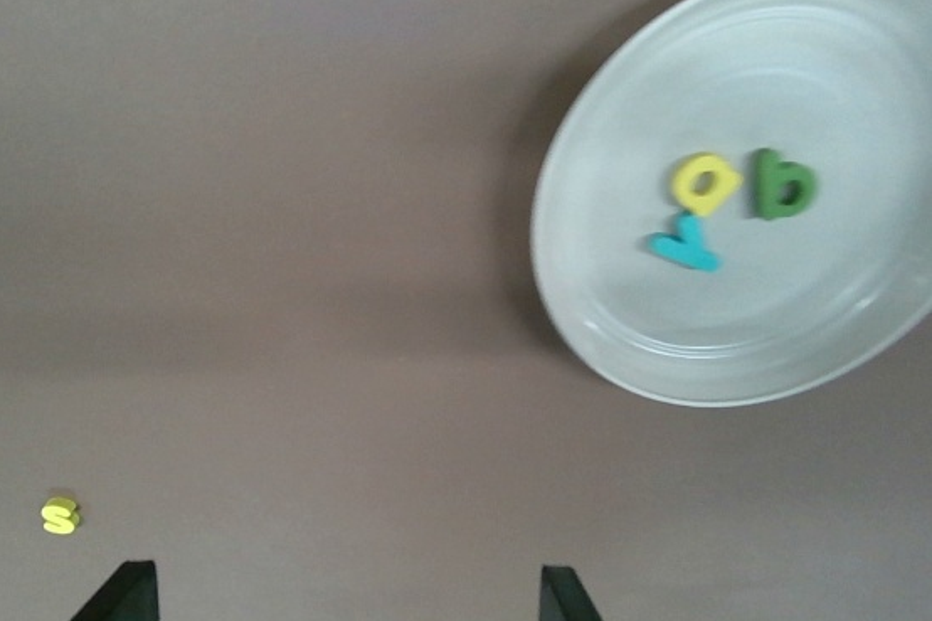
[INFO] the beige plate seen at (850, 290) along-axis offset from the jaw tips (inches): 6.2
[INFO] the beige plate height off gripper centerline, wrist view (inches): 2.6 up
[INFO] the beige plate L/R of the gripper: right
